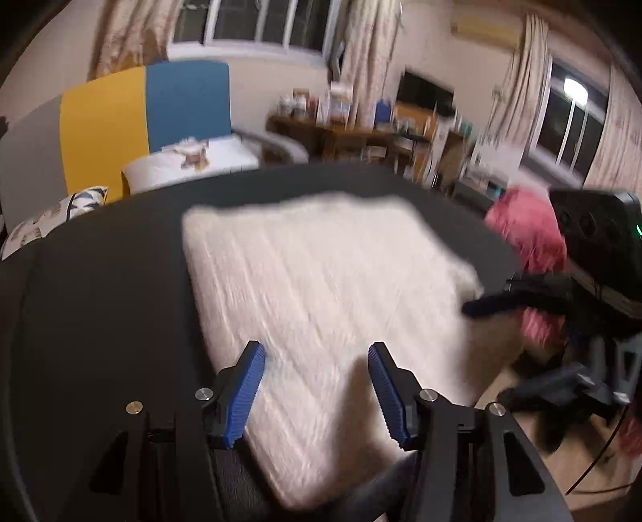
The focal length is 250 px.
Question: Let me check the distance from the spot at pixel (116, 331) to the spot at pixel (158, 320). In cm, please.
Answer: I get 4.8 centimetres.

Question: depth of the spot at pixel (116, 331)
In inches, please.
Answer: I'd estimate 6.6 inches.

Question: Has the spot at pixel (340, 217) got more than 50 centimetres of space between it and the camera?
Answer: No.

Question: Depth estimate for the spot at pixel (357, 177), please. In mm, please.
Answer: That's 521 millimetres.

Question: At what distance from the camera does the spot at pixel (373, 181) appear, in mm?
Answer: It's 520 millimetres away.

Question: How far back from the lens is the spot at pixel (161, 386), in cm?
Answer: The spot at pixel (161, 386) sits about 14.6 centimetres away.

